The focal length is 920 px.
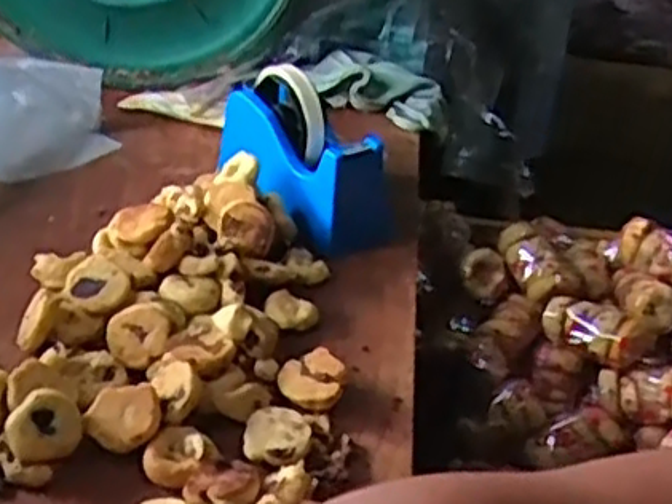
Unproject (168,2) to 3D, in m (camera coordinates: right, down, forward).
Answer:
(-0.150, -0.224, 0.834)

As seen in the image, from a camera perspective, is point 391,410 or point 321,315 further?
point 321,315

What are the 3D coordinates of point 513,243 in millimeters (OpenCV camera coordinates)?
(147, -7, 762)

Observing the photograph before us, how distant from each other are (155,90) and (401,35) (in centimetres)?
24.3

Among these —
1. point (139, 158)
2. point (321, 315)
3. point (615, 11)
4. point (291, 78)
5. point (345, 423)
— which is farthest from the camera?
point (615, 11)

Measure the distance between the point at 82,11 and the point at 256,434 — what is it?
48.9 centimetres

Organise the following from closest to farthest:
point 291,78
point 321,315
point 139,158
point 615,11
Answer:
point 321,315
point 291,78
point 139,158
point 615,11

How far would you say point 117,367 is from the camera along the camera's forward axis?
1.841 feet

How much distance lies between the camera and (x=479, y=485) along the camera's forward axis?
12.23 inches

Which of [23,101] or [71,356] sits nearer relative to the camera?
[71,356]

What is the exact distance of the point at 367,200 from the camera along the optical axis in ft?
2.233

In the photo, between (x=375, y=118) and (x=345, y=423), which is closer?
(x=345, y=423)

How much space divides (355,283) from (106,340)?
7.12 inches

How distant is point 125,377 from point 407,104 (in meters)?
0.426

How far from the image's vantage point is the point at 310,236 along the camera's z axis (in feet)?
2.291

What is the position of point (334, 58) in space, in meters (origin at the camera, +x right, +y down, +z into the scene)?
(-0.001, -0.183, 0.872)

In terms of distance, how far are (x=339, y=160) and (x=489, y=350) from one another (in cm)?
18.9

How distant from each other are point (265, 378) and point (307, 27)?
0.446 meters

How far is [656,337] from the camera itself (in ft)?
2.286

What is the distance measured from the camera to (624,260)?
2.496 ft

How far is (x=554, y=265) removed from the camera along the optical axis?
2.444 feet

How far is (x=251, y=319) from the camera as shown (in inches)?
22.86

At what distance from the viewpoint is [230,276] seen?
0.620 metres
